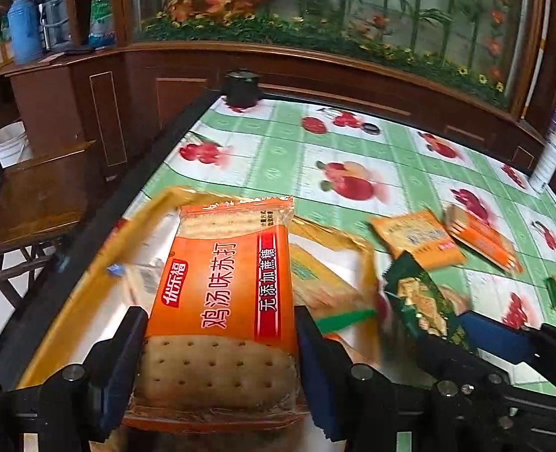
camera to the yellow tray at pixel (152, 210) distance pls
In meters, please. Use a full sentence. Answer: Measured from the camera, the yellow tray at pixel (152, 210) is 0.23 m away.
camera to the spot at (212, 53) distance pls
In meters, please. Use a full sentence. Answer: Measured from the camera, the spot at (212, 53) is 1.05 m away.
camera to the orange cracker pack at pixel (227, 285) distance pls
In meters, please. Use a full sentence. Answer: Measured from the camera, the orange cracker pack at pixel (227, 285) is 0.12 m away.
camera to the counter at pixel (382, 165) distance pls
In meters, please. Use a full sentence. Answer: Measured from the camera, the counter at pixel (382, 165) is 0.43 m away.
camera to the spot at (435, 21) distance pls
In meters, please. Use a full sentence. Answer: Measured from the camera, the spot at (435, 21) is 0.96 m away.
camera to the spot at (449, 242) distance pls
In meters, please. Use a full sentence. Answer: Measured from the camera, the spot at (449, 242) is 0.30 m away.
